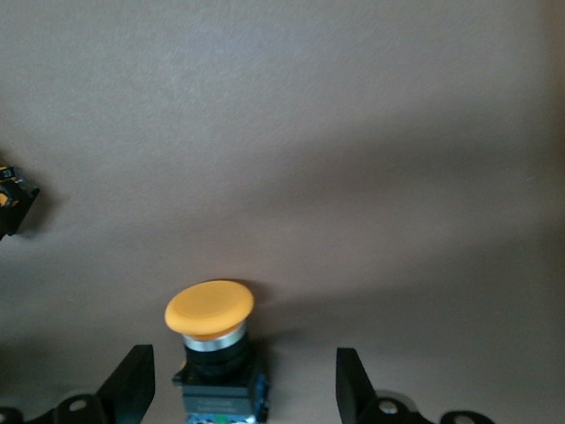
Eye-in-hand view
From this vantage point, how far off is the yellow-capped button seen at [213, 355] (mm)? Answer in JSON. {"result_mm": 158}
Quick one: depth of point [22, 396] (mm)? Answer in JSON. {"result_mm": 225}
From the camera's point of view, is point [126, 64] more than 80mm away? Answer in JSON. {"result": true}
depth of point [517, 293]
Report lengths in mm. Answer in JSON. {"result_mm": 169}
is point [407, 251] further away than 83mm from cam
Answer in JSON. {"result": true}
